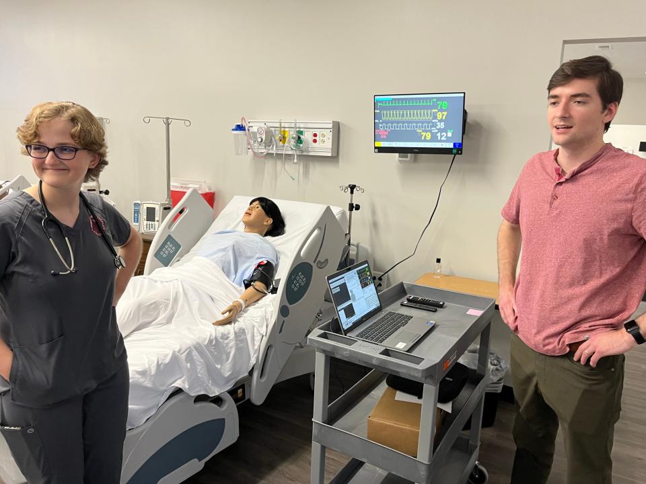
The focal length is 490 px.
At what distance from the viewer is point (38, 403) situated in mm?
1207

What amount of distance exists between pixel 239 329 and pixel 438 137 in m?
1.57

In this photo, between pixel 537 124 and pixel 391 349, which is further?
pixel 537 124

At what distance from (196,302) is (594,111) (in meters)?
1.79

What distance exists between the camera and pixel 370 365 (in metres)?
1.47

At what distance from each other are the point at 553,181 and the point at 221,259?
1.75 m

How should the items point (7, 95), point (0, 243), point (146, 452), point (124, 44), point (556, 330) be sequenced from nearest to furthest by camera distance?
1. point (0, 243)
2. point (556, 330)
3. point (146, 452)
4. point (124, 44)
5. point (7, 95)

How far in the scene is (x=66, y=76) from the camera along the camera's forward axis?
462 centimetres

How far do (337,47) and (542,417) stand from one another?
8.27ft

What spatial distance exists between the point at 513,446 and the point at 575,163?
1.63 meters

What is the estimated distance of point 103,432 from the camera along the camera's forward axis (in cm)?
137

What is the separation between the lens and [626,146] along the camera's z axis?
608 centimetres

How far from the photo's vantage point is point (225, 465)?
7.36 feet

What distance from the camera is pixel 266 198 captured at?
9.92 feet

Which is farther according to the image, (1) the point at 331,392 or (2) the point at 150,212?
(2) the point at 150,212

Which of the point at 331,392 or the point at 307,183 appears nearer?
the point at 331,392

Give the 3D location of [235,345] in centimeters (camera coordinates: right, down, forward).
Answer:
(-39, 46, 216)

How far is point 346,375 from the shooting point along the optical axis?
3141mm

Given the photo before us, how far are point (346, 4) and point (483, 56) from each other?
0.97 meters

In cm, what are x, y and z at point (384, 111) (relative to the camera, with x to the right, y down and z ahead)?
(37, -79, 295)

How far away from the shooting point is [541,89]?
267cm

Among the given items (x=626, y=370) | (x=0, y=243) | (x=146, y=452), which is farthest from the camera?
(x=626, y=370)

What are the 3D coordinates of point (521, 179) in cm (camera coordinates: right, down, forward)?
(68, -21, 167)
